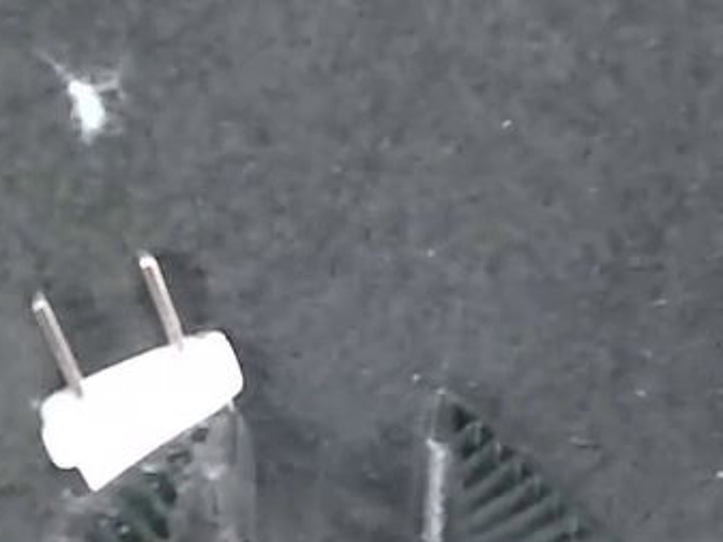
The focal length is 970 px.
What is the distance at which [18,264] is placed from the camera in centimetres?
11.1

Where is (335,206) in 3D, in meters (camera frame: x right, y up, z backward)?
(-0.003, 0.008, -0.118)

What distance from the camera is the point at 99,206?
0.365 ft

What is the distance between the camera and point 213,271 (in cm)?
11.7

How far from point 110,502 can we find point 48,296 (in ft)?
0.085

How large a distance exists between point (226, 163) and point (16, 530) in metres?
0.053

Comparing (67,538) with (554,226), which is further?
(554,226)

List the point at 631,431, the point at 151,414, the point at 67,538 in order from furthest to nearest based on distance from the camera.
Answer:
the point at 631,431 > the point at 151,414 > the point at 67,538

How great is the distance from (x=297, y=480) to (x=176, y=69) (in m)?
0.055

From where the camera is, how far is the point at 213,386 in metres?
0.119

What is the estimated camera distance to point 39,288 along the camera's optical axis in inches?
4.42

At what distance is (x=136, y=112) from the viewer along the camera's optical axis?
0.109 m

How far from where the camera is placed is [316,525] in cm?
13.0

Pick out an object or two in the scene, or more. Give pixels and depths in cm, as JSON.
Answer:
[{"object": "white two-prong plug", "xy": [142, 399], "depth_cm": 11.7}]

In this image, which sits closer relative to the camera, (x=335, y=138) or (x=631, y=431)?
(x=335, y=138)

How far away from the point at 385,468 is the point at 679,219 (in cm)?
5.0

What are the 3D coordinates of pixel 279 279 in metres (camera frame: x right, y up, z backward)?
(-0.010, -0.001, -0.119)

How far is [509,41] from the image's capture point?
0.385ft
